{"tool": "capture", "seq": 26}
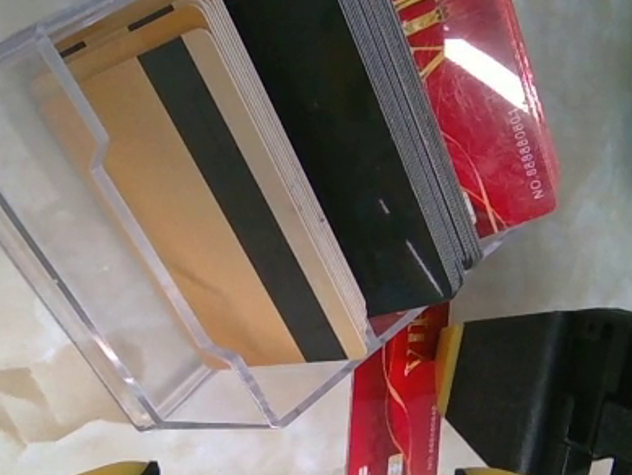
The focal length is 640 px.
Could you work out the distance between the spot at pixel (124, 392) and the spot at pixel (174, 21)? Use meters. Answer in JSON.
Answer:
{"value_m": 0.102}
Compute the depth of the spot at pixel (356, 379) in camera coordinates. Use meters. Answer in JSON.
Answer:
{"value_m": 0.234}
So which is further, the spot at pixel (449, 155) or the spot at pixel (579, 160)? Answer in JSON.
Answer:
{"value": "spot at pixel (579, 160)"}
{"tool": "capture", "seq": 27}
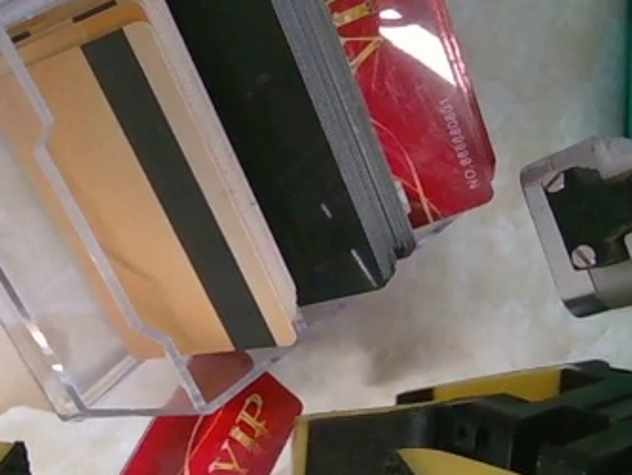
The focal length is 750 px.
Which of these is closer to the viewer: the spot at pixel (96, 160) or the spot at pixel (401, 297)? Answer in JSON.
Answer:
{"value": "spot at pixel (96, 160)"}
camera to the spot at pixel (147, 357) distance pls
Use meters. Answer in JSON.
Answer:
{"value_m": 0.211}
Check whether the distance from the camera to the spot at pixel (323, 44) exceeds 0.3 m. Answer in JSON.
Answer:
{"value": false}
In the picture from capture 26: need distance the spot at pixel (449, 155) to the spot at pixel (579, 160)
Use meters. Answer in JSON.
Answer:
{"value_m": 0.204}
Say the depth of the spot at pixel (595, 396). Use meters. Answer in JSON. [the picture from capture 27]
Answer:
{"value_m": 0.196}
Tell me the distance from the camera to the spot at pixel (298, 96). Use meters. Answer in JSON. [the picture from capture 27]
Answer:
{"value_m": 0.170}
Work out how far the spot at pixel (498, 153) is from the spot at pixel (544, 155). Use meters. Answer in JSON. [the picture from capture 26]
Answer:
{"value_m": 0.013}
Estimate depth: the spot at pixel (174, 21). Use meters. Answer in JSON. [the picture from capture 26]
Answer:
{"value_m": 0.126}
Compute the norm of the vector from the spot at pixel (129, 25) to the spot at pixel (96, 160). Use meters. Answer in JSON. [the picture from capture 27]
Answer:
{"value_m": 0.036}
